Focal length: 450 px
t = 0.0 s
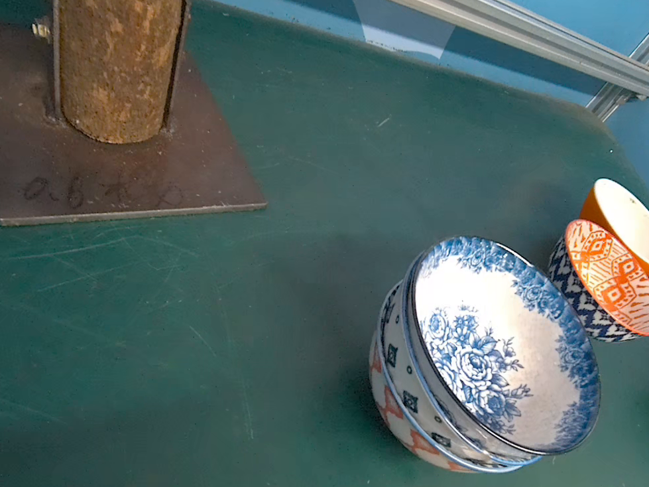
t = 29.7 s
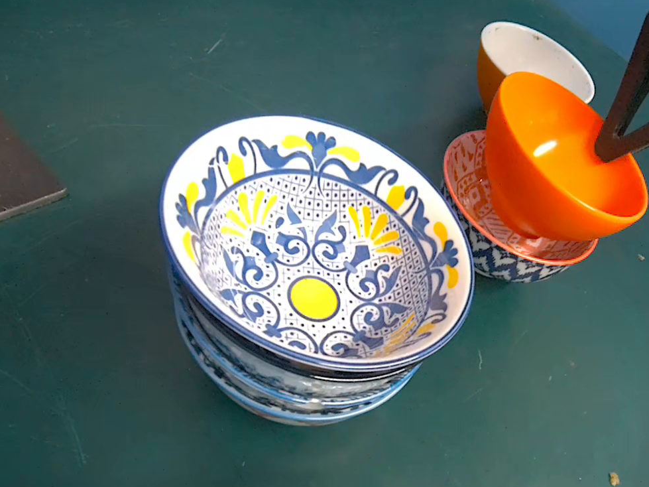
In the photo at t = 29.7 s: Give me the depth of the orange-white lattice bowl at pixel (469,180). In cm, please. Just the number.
29.8

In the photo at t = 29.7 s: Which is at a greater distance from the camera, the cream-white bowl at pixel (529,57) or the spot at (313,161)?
cream-white bowl at pixel (529,57)

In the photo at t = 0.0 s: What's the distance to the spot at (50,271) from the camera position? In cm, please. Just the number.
23.4

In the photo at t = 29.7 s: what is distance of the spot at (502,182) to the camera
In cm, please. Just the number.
26.3

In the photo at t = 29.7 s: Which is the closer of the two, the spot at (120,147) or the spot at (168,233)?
spot at (168,233)

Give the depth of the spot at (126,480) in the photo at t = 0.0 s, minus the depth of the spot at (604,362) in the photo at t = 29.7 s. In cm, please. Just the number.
-8.9

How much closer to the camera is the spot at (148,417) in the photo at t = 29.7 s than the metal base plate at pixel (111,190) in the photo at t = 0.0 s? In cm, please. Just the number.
5.7

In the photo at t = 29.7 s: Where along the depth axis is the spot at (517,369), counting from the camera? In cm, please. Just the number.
26.1

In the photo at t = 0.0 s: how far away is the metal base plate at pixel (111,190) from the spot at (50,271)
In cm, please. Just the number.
5.4

